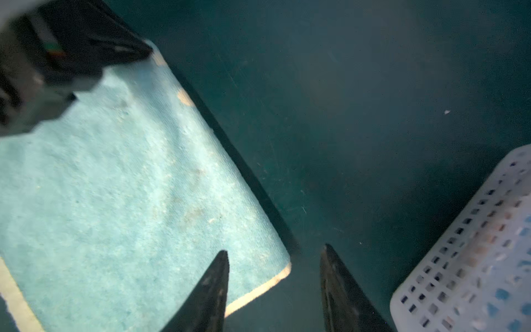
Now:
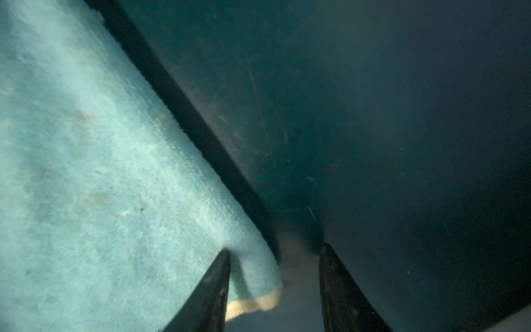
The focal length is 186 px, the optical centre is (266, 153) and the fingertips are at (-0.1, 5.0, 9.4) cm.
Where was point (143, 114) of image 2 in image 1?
[230, 170]
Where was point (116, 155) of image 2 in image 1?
[211, 189]
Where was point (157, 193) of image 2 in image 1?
[228, 209]
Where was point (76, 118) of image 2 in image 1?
[195, 172]
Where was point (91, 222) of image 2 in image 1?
[192, 226]
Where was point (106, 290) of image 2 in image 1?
[194, 268]
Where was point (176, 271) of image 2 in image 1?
[232, 256]
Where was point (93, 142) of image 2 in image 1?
[201, 183]
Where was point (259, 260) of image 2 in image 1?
[277, 248]
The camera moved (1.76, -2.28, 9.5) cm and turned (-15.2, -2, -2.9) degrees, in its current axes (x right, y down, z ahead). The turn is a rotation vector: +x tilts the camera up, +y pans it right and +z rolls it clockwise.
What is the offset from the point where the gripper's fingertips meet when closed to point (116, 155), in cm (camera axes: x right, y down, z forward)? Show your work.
Same point in image 1: (211, 189)
Lens distortion: small
Without the rotation = (211, 189) rotated by (15.2, 2, 2.9) degrees = (218, 137)
Shift in x = 218 − 116 = 102 px
Pixels from centre = 218 − 266 = -48 px
Depth = (focal length × move right − pixels from centre × move ahead) ÷ shift = (186 × 1.76 − (-48) × 9.5) ÷ 102 = (327.36 − (-456)) ÷ 102 = 783.36 ÷ 102 = 7.7 cm
Right of the camera = (x − centre x) × depth ÷ focal length = (116 − 266) × 7.7 ÷ 186 = -6.2 cm
Down from the camera = (y − centre y) × depth ÷ focal length = (155 − 153) × 7.7 ÷ 186 = 0.1 cm
Offset = (right, down, depth) − fingertips = (-6.2, 0.1, 7.7) − (-0.1, 5.0, 9.4) = (-6.1, -4.9, -1.7) cm
Between the fingers? no
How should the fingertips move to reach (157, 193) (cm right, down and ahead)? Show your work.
Same point in image 1: (228, 209)
Lens distortion: small
Without the rotation = (228, 209) rotated by (15.2, 2, 2.9) degrees = (235, 156)
Shift in x = 235 − 157 = 78 px
Pixels from centre = 235 − 266 = -31 px
Depth = (focal length × move right − pixels from centre × move ahead) ÷ shift = (186 × 1.76 − (-31) × 9.5) ÷ 78 = (327.36 − (-294.5)) ÷ 78 = 621.86 ÷ 78 = 8.0 cm
Right of the camera = (x − centre x) × depth ÷ focal length = (157 − 266) × 8.0 ÷ 186 = -4.7 cm
Down from the camera = (y − centre y) × depth ÷ focal length = (193 − 153) × 8.0 ÷ 186 = 1.7 cm
Offset = (right, down, depth) − fingertips = (-4.7, 1.7, 8.0) − (-0.1, 5.0, 9.4) = (-4.6, -3.3, -1.4) cm
Between the fingers? no
